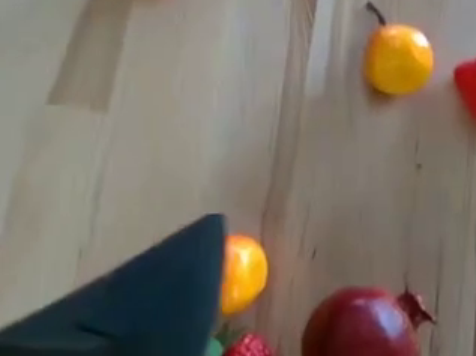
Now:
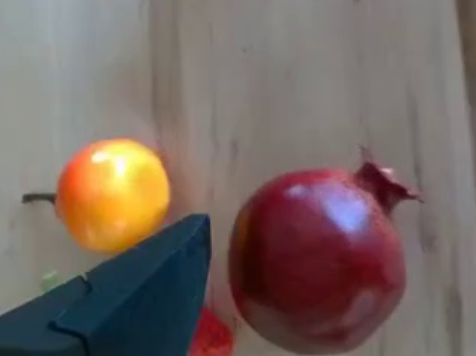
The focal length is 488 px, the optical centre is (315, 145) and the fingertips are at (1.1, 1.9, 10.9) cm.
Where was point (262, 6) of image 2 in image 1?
[352, 162]
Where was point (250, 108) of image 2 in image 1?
[330, 229]
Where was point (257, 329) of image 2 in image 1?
out of view
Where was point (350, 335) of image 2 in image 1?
out of view
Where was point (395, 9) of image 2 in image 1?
[442, 183]
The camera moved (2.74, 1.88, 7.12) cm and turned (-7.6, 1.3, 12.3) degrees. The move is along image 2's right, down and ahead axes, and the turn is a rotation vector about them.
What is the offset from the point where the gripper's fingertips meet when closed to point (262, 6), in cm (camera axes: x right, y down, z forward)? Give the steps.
In image 1: (352, 162)
Lens distortion: small
With the camera's turn undone = (352, 162) rotated by (7.6, -1.3, -12.3) degrees = (337, 90)
Disparity in y = 90 - 6 = 84 px
Pixels from centre = 90 - 145 = -55 px
Depth = (focal length * move down - pixels from centre * move ahead) / disparity = (488 * 1.88 - (-55) * 7.12) / 84 = (917.44 - (-391.6)) / 84 = 1309.04 / 84 = 15.6 cm
Right of the camera = (x - centre x) * depth / focal length = (262 - 315) * 15.6 / 488 = -1.7 cm
Down from the camera = (y - centre y) * depth / focal length = (6 - 145) * 15.6 / 488 = -4.4 cm
From the fingertips = (right, down, depth) - fingertips = (-1.7, -4.4, 15.6) - (1.1, 1.9, 10.9) = (-2.8, -6.3, 4.7) cm
Between the fingers? no
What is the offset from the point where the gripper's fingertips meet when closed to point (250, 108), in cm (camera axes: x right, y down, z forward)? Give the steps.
In image 1: (330, 229)
Lens distortion: small
With the camera's turn undone = (330, 229) rotated by (7.6, -1.3, -12.3) degrees = (329, 160)
Disparity in x = 329 - 250 = 79 px
Pixels from centre = 329 - 315 = 14 px
Depth = (focal length * move right - pixels from centre * move ahead) / disparity = (488 * 2.74 - 14 * 7.12) / 79 = (1337.12 - 99.68) / 79 = 1237.44 / 79 = 15.7 cm
Right of the camera = (x - centre x) * depth / focal length = (250 - 315) * 15.7 / 488 = -2.1 cm
Down from the camera = (y - centre y) * depth / focal length = (108 - 145) * 15.7 / 488 = -1.2 cm
From the fingertips = (right, down, depth) - fingertips = (-2.1, -1.2, 15.7) - (1.1, 1.9, 10.9) = (-3.2, -3.1, 4.8) cm
Between the fingers? no
